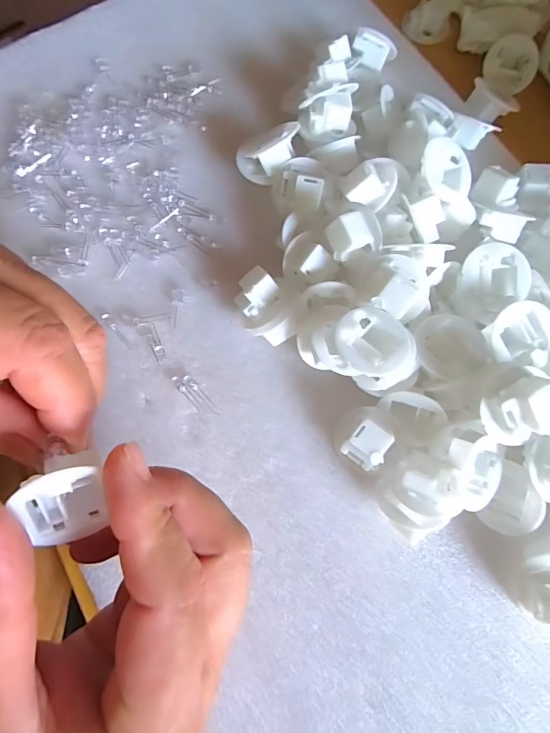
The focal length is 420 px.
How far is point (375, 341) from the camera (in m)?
0.182
